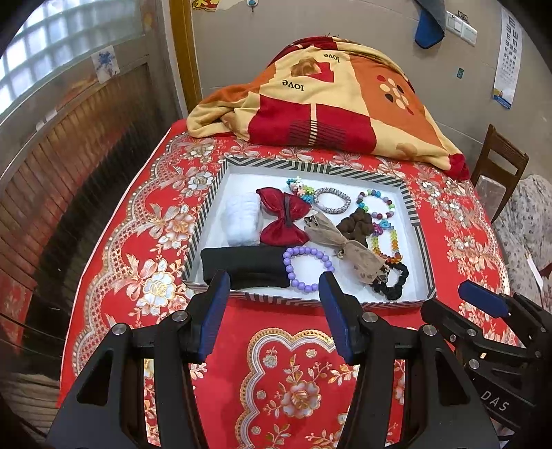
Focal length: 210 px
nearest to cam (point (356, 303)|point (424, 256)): point (356, 303)
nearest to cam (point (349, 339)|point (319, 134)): point (349, 339)
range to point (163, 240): 30 cm
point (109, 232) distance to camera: 30 cm
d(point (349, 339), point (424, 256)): 27 cm
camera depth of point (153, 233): 30 cm
